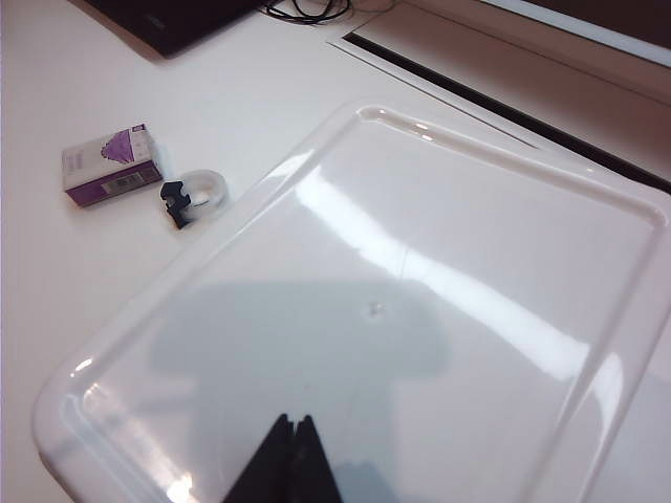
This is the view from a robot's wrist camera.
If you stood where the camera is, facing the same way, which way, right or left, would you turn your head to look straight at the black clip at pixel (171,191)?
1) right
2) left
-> 2
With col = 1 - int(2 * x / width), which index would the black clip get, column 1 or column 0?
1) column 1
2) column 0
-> 1
